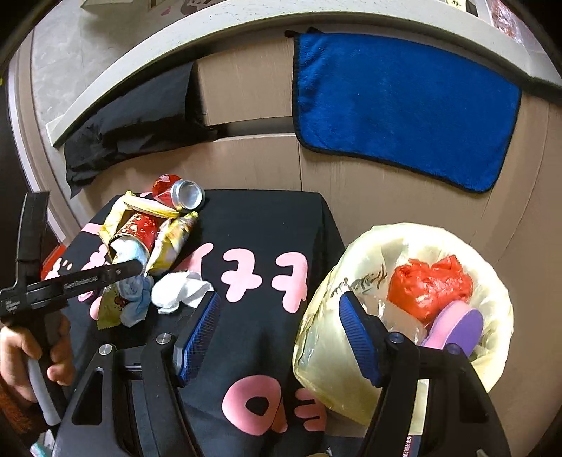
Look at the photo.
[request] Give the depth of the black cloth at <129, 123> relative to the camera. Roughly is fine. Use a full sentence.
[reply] The z-distance from the camera to the black cloth at <129, 123> is 0.29m.
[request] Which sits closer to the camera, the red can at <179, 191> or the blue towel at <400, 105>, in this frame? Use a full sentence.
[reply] Comparing how far the red can at <179, 191> and the blue towel at <400, 105> are from the camera, the nearer is the blue towel.
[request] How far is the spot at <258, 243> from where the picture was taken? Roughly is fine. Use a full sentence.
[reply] The spot at <258, 243> sits 0.27m from the camera.
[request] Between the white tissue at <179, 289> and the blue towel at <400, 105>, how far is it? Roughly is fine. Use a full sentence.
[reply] Measured point to point, the blue towel at <400, 105> and the white tissue at <179, 289> are 0.36m apart.
